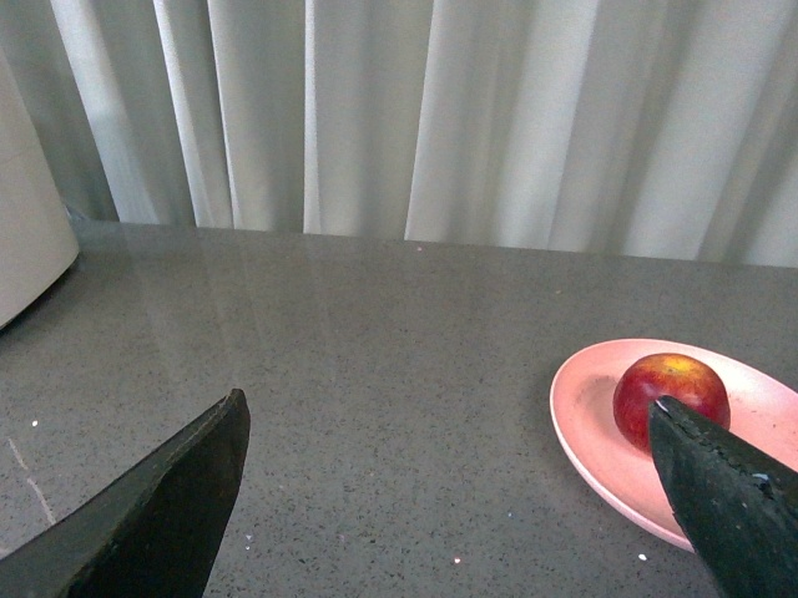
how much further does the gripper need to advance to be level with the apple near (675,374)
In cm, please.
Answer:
The fingertips would draw even with the apple near (675,374) after a forward move of 21.6 cm.
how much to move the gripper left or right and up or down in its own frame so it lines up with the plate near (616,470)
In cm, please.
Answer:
To line the gripper up with the plate near (616,470) in its own frame, it should move 15.8 cm right and 22.8 cm down.
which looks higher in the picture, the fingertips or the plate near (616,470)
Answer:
In the picture, the fingertips appear higher than the plate near (616,470).
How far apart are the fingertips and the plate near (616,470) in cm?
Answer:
From the end effector fingertips to the plate near (616,470) it is 33.5 cm.
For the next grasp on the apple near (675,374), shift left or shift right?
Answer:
The side of the gripper that the apple near (675,374) is on is the right.
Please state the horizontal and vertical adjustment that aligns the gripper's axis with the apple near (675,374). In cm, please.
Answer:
To line the gripper up with the apple near (675,374) in its own frame, it should move 19.8 cm right and 15.9 cm down.
